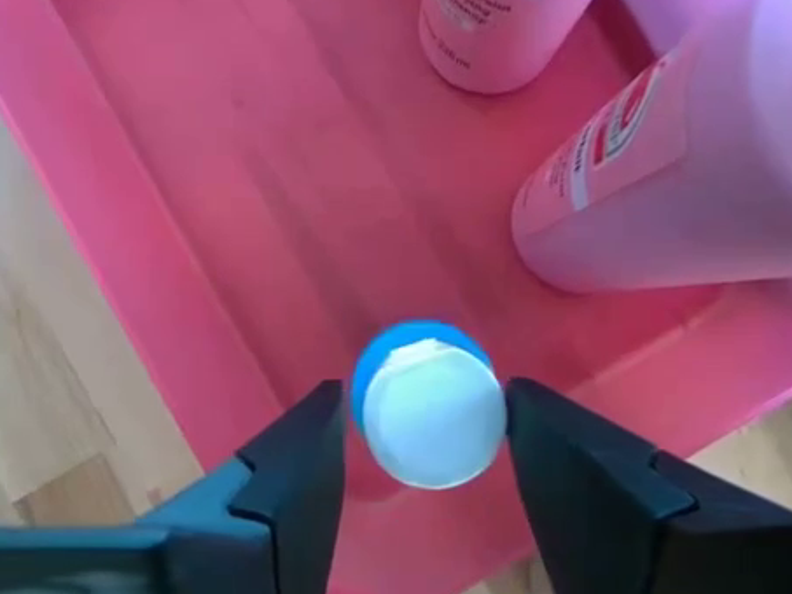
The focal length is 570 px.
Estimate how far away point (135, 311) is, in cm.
14.3
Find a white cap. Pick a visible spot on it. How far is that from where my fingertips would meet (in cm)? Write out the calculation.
Where the fingertips would meet: pixel (437, 398), depth ≈ 10.9 cm
White cap: pixel (422, 407), depth ≈ 10.3 cm
Forward = object depth − fingertip depth = 10.3 − 10.9 = -0.6 cm
Right of the fingertips ≈ -0.3 cm
Down from the fingertips ≈ 0.1 cm
Total distance = √(forward² + right² + down²) = √((-0.6)² + (-0.3)² + 0.1²) = 0.7 cm
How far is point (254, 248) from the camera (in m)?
0.20
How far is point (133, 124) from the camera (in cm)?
20.5
